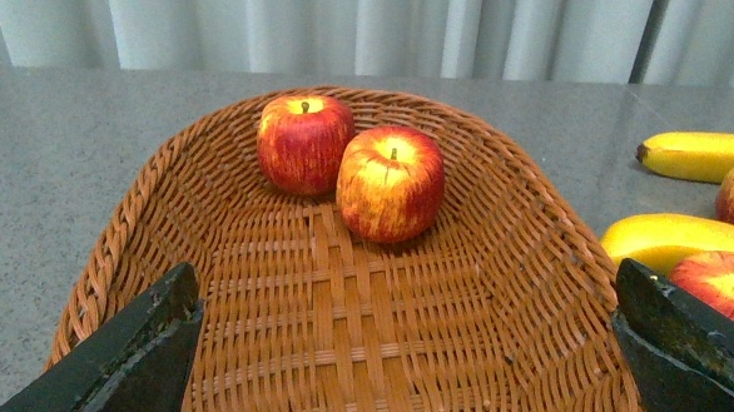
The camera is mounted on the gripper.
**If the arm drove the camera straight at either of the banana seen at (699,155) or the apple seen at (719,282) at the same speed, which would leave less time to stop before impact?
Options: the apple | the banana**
the apple

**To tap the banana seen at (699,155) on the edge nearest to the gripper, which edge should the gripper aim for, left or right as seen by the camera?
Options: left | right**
left

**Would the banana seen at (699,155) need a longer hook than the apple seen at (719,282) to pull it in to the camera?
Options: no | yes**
yes

